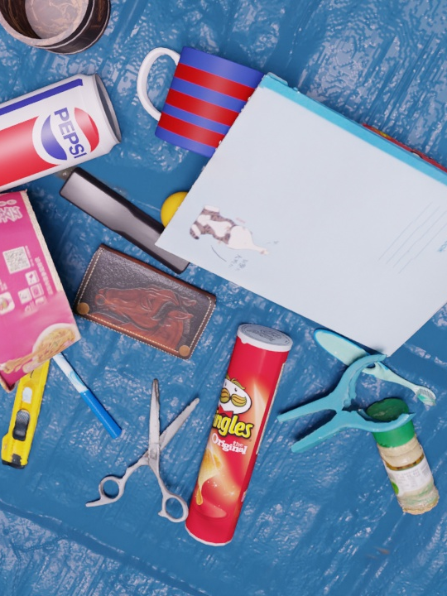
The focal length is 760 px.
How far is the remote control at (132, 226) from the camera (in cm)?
69.9
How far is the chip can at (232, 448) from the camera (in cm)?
73.1
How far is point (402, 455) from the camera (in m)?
0.708
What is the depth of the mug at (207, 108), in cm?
64.4
